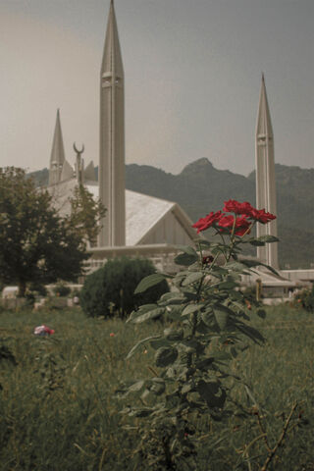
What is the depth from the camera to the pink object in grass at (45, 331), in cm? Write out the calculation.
Opposite edges: (33, 331), (54, 330)
Actual span across the view ≈ 17.7 cm
Span in the image = √((54 - 33)² + (331 - 330)²) = 21 px
Focal length ≈ 450 px
Depth = focal length · actual span / span in the image = 450 · 17.7 / 21 = 379.3 cm
